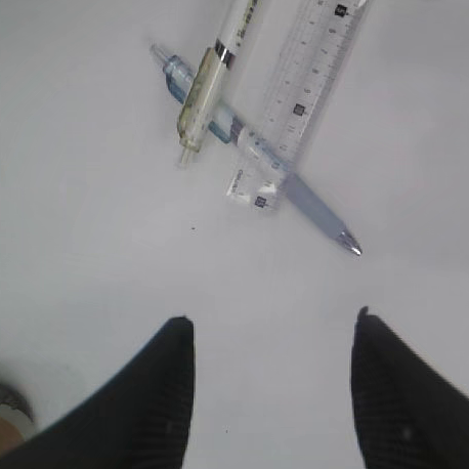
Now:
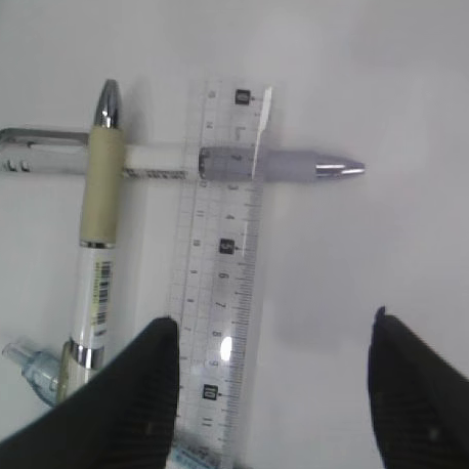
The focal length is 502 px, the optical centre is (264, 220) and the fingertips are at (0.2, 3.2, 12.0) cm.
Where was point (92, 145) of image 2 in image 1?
out of view
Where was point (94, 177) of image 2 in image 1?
out of view
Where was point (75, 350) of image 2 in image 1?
[220, 51]
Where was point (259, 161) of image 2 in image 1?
out of view
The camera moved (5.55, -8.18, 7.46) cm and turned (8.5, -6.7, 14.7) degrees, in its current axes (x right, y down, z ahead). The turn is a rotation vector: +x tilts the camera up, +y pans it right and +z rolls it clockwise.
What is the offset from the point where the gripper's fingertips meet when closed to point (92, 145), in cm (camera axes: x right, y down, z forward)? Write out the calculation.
In image 1: out of view, so can't triangulate
Depth by eye ≈ 16.6 cm
Right of the camera = (x − centre x) × depth ÷ focal length = (92 − 264) × 16.6 ÷ 502 = -5.7 cm
Down from the camera = (y − centre y) × depth ÷ focal length = (145 − 220) × 16.6 ÷ 502 = -2.5 cm
From the fingertips = (right, down, depth) − fingertips = (-5.7, -2.5, 16.6) − (0.2, 3.2, 12.0) = (-5.9, -5.7, 4.6) cm
Would closing now pinch that exact spot? no
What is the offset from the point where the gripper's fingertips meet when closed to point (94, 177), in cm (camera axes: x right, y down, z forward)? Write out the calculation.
In image 1: out of view, so can't triangulate
Depth by eye ≈ 16.6 cm
Right of the camera = (x − centre x) × depth ÷ focal length = (94 − 264) × 16.6 ÷ 502 = -5.6 cm
Down from the camera = (y − centre y) × depth ÷ focal length = (177 − 220) × 16.6 ÷ 502 = -1.4 cm
From the fingertips = (right, down, depth) − fingertips = (-5.6, -1.4, 16.6) − (0.2, 3.2, 12.0) = (-5.8, -4.6, 4.6) cm
Would closing now pinch that exact spot? no
